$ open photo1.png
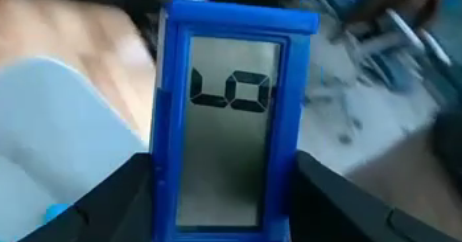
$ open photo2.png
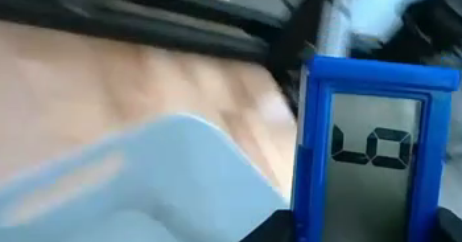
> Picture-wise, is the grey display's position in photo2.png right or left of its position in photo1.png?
right
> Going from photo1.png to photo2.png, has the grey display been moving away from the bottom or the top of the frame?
the top
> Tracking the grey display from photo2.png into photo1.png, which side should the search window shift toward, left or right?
left
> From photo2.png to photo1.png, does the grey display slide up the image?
yes
